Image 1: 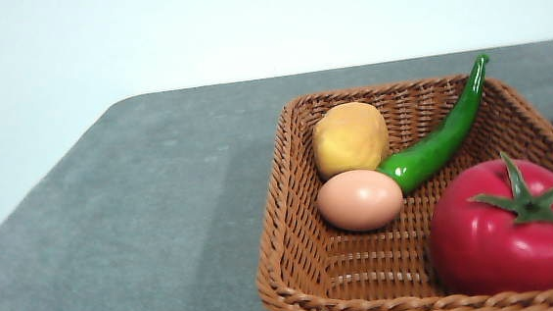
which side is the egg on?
right

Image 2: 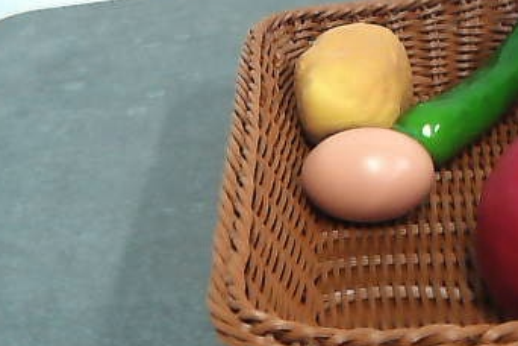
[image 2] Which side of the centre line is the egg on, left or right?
right

